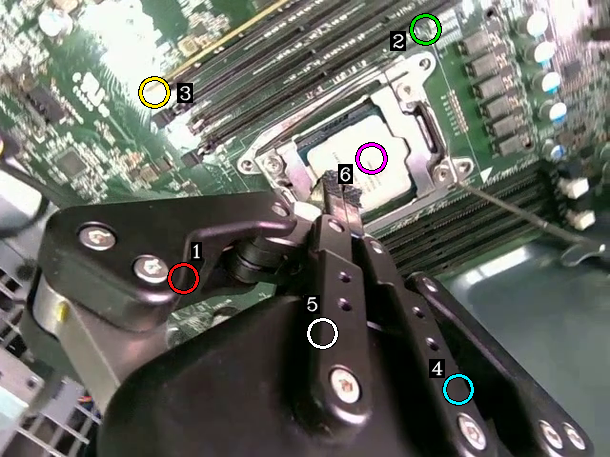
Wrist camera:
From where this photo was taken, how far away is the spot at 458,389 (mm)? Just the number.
73
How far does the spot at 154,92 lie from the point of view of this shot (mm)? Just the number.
169
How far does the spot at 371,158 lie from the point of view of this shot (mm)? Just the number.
179
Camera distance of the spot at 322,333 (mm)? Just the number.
70
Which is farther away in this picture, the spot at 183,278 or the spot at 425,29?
spot at 425,29
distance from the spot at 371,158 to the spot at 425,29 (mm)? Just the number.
59
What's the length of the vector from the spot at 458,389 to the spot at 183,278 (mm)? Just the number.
58
